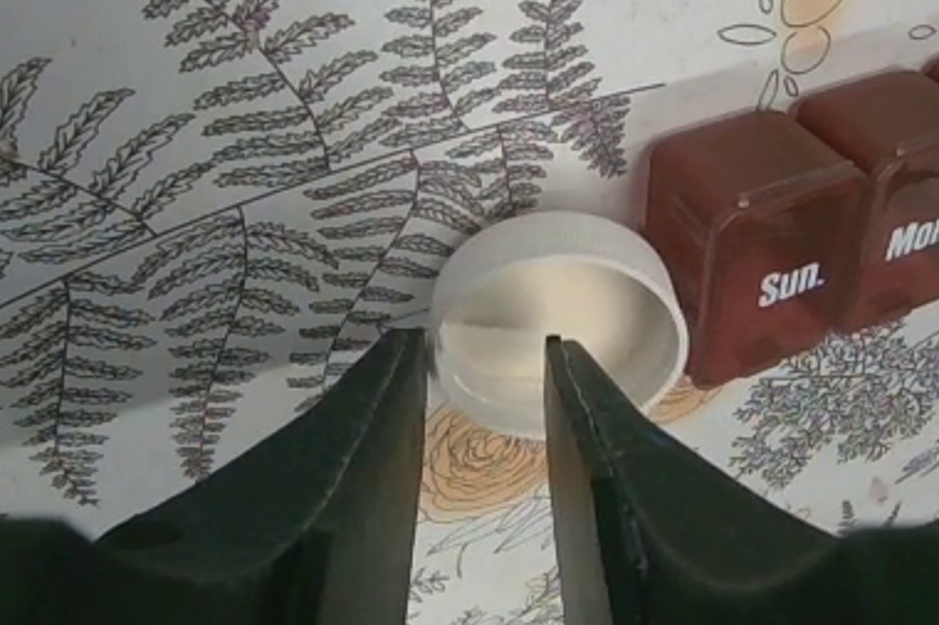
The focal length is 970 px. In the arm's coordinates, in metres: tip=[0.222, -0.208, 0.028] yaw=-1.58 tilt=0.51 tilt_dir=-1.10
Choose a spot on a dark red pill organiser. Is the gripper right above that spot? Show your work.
Dark red pill organiser: at (833, 216)
Spot straight below the gripper: (470, 337)
Error right in the picture ≈ 0.053 m
Error up in the picture ≈ 0.018 m
Picture right, in the arm's axes = (cos(yaw), sin(yaw)) = (cos(-1.58), sin(-1.58)) = (-0.009, -1.000)
Picture up, in the arm's axes = (-sin(yaw), cos(yaw)) = (1.000, -0.009)
Move = error right × picture right + error up × picture up = 0.053 × (-0.009, -1.000) + 0.018 × (1.000, -0.009) = (0.018, -0.053) m
Target = tip + move = (0.222, -0.208) + (0.018, -0.053) = (0.240, -0.261) m
Distance to move = √(0.018² + (-0.053)²) = 0.056 m
Lined up (within 0.02 m)? 0.056 ≥ 0.02, so no
